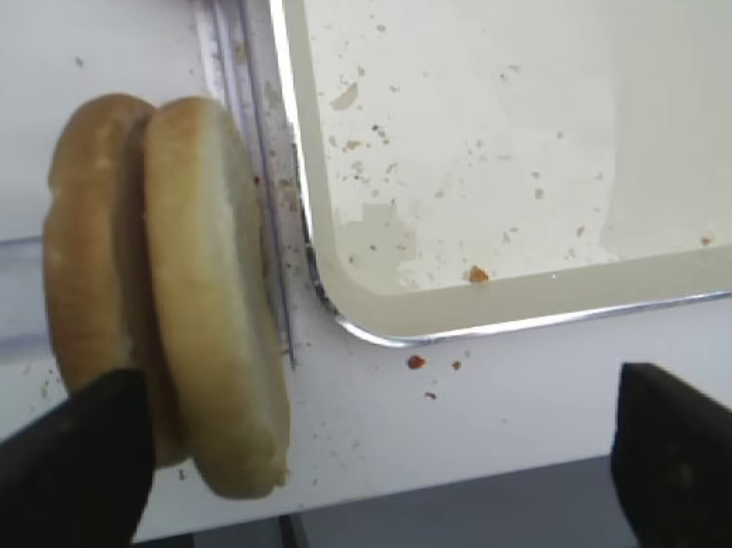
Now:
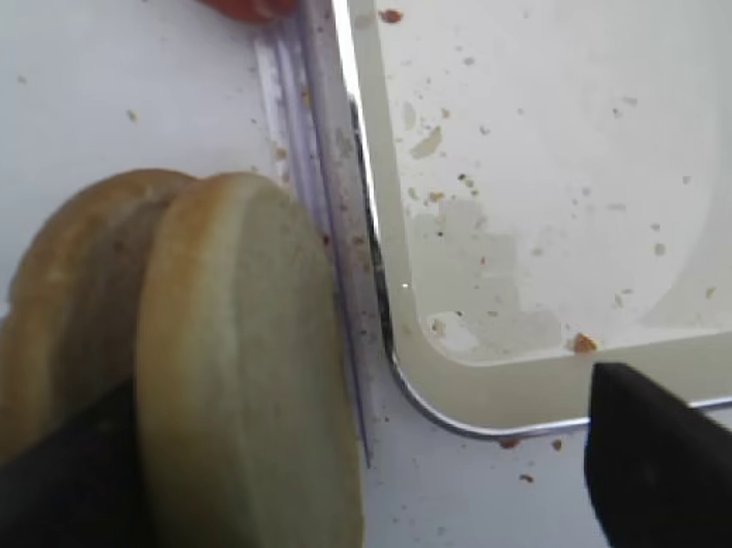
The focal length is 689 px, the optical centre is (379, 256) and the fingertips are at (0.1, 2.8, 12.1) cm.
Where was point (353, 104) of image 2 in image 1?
[281, 60]
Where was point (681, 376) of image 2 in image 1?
[558, 298]
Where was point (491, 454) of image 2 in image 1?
[400, 374]
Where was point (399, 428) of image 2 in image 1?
[319, 353]
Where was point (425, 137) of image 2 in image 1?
[343, 91]
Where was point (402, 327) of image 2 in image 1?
[324, 257]
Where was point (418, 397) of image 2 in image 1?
[338, 313]
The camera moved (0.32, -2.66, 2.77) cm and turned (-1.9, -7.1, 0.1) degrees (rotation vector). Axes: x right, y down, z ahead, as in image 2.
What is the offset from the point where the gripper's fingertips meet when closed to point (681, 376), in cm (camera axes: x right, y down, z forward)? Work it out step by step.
Same point in image 1: (558, 298)
Lens distortion: small
Without the rotation = (558, 298) rotated by (1.9, 7.1, -0.1) degrees = (652, 276)
Shift in y = 276 - 376 = -100 px
Pixels from centre = 276 - 256 = 20 px
Depth = (focal length × move down - pixels from centre × move ahead) / shift = (689 × (-2.66) - 20 × 2.77) / (-100) = (-1832.74 - 55.4) / (-100) = -1888.14 / (-100) = 18.9 cm
Right of the camera = (x - centre x) × depth / focal length = (681 - 379) × 18.9 / 689 = 8.3 cm
Down from the camera = (y - centre y) × depth / focal length = (376 - 256) × 18.9 / 689 = 3.3 cm
Offset = (right, down, depth) - fingertips = (8.3, 3.3, 18.9) - (0.1, 2.8, 12.1) = (8.2, 0.5, 6.8) cm
Would closing now pinch that exact spot? no
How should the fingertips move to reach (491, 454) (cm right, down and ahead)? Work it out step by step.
Same point in image 1: (400, 374)
Lens distortion: small
Without the rotation = (400, 374) rotated by (1.9, 7.1, -0.1) degrees = (486, 352)
Shift in y = 352 - 454 = -102 px
Pixels from centre = 352 - 256 = 96 px
Depth = (focal length × move down - pixels from centre × move ahead) / shift = (689 × (-2.66) - 96 × 2.77) / (-102) = (-1832.74 - 265.92) / (-102) = -2098.66 / (-102) = 20.6 cm
Right of the camera = (x - centre x) × depth / focal length = (491 - 379) × 20.6 / 689 = 3.3 cm
Down from the camera = (y - centre y) × depth / focal length = (454 - 256) × 20.6 / 689 = 5.9 cm
Offset = (right, down, depth) - fingertips = (3.3, 5.9, 20.6) - (0.1, 2.8, 12.1) = (3.2, 3.1, 8.5) cm
Would closing now pinch that exact spot? no
